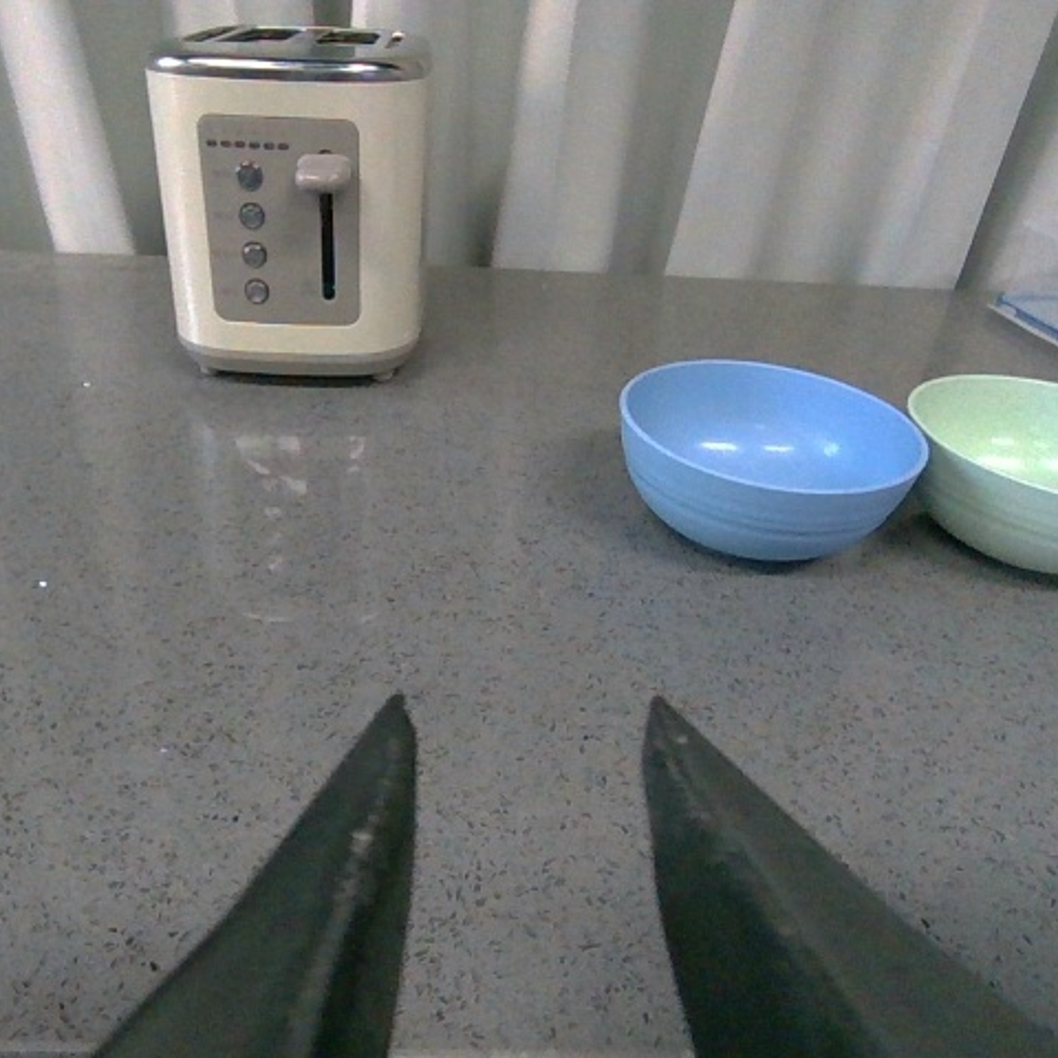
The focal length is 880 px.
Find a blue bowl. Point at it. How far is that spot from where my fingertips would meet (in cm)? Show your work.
Where the fingertips would meet: at (512, 727), depth ≈ 10.2 cm
Blue bowl: at (772, 457), depth ≈ 44.8 cm
Forward = object depth − fingertip depth = 44.8 − 10.2 = 34.6 cm
Right of the fingertips ≈ 16.3 cm
Down from the fingertips ≈ -6.5 cm
Straight-line distance = √(forward² + right² + down²) = √(34.6² + 16.3² + (-6.5)²) = 38.8 cm
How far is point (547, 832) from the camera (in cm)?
26.8
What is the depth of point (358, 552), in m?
0.394
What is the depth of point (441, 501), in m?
0.433
